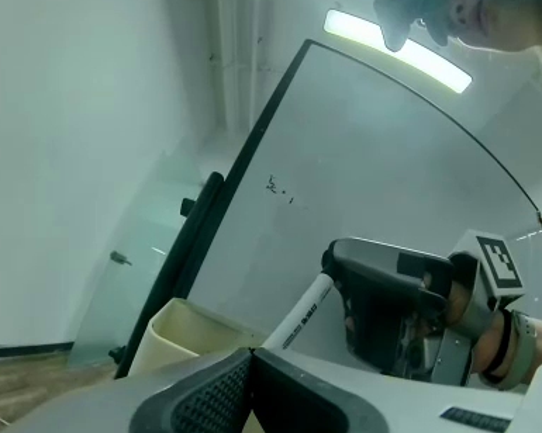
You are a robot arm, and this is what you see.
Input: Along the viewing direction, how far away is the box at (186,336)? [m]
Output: It's about 0.160 m away.
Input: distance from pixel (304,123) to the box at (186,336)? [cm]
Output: About 38.0 cm.
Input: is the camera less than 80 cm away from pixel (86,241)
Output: No.
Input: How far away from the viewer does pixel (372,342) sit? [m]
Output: It's roughly 0.172 m from the lens.
